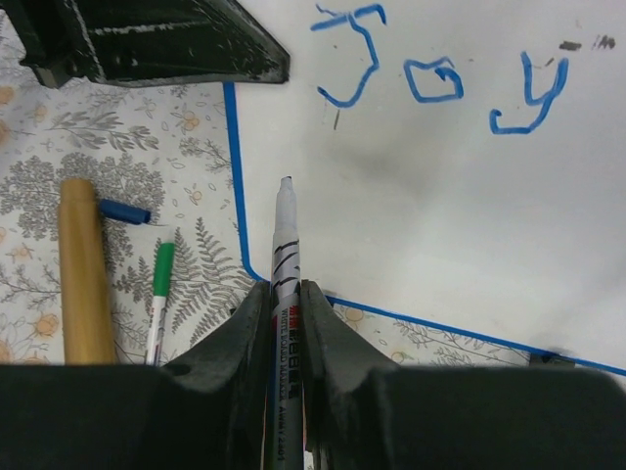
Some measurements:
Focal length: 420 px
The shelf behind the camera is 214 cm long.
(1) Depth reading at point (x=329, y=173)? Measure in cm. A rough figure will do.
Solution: The distance from the camera to point (x=329, y=173) is 22 centimeters.
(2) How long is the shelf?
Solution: The shelf is 214 cm long.
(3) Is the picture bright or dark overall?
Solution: Fairly bright
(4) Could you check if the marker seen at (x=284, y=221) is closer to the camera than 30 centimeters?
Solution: yes
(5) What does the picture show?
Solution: Dark gripper parts are seen over a whiteboard with blue handwriting, lying on a floral-patterned surface beside a green-capped marker and a tan cylinder.
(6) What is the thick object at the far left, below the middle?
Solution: It is a tan, wooden-looking cylinder with a rounded end.
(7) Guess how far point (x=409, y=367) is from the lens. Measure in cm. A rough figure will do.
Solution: From the viewpoint of this photo, point (x=409, y=367) is 3 centimeters away.
